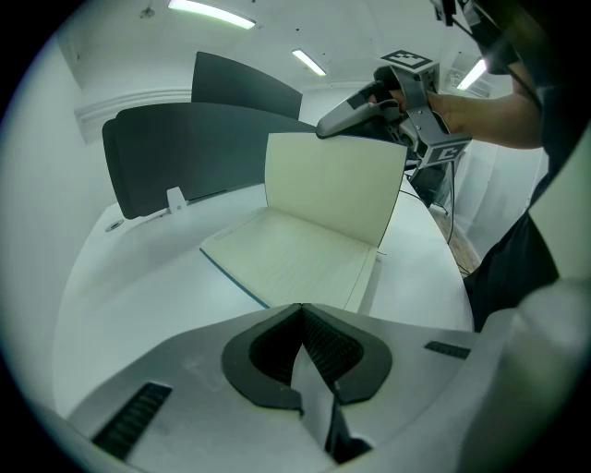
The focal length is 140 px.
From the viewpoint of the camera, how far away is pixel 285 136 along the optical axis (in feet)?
0.630

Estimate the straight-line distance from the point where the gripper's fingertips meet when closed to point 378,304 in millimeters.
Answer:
85

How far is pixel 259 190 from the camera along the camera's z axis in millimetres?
434

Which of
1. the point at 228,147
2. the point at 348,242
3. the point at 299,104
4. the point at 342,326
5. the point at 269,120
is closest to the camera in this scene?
the point at 342,326

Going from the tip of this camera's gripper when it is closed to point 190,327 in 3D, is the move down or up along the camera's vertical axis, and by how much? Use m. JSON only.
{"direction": "down", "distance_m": 0.032}

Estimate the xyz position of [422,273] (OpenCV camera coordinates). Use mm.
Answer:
(188, 59, 165)

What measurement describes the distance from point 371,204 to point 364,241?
0.191 feet

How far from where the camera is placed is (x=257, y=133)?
0.389 metres

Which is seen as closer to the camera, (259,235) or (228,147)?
(259,235)

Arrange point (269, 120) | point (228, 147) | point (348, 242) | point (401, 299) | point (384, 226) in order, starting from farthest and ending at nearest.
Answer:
point (269, 120)
point (228, 147)
point (348, 242)
point (384, 226)
point (401, 299)

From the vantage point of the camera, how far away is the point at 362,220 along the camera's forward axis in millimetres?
188

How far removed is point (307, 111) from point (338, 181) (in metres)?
4.632

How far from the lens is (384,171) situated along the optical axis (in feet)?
0.468

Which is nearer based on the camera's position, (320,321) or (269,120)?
(320,321)

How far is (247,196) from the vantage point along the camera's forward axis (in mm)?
382

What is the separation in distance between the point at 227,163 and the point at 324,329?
0.451m

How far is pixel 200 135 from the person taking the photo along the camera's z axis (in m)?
0.261

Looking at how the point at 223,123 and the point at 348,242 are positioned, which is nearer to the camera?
the point at 348,242

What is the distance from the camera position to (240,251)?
18.1 centimetres

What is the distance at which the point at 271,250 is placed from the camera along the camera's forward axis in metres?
0.185

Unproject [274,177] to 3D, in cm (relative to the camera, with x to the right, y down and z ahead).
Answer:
(-4.1, -10.2, 23.6)

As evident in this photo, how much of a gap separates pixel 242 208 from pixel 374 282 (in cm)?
30.0

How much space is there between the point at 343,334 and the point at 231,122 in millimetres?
487

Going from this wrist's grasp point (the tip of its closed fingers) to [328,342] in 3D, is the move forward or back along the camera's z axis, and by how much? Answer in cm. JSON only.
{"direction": "back", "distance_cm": 3.8}

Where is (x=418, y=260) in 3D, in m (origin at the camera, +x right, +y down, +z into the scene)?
(0.204, 0.042, 0.191)

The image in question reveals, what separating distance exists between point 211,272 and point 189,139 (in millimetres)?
326

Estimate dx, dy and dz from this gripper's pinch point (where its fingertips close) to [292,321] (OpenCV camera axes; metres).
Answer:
(-0.012, 0.008, -0.020)
